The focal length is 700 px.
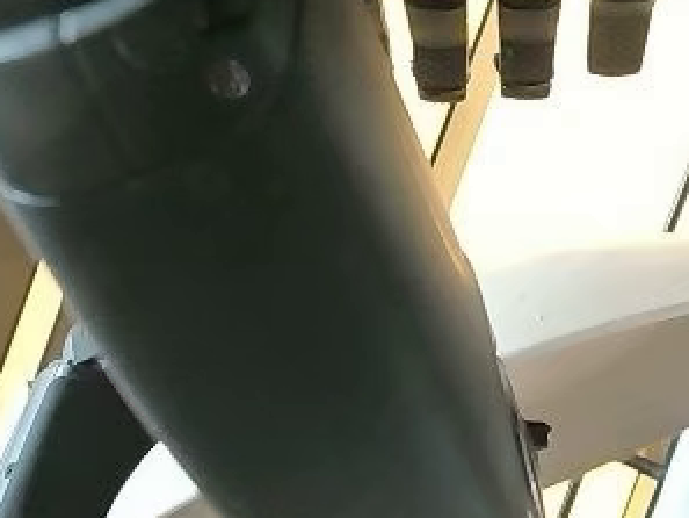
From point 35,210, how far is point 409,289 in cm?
3.3

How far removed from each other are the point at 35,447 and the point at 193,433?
0.413ft

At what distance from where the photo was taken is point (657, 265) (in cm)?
13.2

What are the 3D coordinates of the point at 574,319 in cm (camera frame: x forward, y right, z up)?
(12.5, 4.2, -1.1)

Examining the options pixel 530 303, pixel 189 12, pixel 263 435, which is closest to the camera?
pixel 189 12

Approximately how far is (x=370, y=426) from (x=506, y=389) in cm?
2.3

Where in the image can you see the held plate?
[653, 321]

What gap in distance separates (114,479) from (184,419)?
123 mm

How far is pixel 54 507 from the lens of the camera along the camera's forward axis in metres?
0.180

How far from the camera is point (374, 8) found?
0.469 feet

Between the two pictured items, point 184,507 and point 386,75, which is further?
point 184,507

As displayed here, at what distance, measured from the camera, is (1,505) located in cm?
18.1

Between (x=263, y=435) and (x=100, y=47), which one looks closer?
(x=100, y=47)

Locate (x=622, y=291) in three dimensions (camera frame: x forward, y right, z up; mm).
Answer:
(128, 53, -6)

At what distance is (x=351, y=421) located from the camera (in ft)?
0.243

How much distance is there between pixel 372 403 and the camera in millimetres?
73

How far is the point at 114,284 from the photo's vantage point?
2.57 inches

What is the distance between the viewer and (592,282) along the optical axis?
13.0 cm
